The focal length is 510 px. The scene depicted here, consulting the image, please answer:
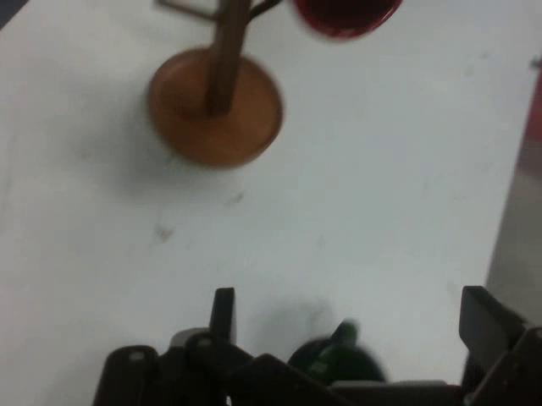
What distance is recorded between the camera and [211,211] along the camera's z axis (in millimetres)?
526

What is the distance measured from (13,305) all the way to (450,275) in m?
0.425

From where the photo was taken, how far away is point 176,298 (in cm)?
48.2

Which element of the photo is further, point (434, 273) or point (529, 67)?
point (529, 67)

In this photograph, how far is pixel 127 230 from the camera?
0.501 metres

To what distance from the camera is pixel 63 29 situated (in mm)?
585

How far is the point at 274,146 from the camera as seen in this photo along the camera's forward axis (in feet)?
1.882

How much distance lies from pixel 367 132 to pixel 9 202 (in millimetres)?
389

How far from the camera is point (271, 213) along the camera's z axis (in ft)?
1.764

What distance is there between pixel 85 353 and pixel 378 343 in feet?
0.887

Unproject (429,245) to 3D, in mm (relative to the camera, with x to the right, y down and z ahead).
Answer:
(171, 47, 556)

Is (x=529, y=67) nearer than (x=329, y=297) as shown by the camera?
No

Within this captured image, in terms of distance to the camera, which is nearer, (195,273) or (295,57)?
(195,273)

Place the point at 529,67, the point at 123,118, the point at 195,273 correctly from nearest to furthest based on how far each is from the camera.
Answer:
1. the point at 195,273
2. the point at 123,118
3. the point at 529,67

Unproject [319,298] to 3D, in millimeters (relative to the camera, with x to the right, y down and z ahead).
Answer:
(48, 95, 508)

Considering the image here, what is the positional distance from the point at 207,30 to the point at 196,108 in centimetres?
12.3

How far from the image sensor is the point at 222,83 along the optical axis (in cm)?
51.2

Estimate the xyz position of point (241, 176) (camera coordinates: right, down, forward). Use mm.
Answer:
(-32, -28, 550)

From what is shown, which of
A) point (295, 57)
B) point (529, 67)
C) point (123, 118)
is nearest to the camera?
point (123, 118)

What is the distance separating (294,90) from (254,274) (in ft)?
0.773

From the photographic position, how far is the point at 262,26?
643mm

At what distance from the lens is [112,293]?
47.3cm

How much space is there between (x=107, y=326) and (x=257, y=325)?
0.444 feet
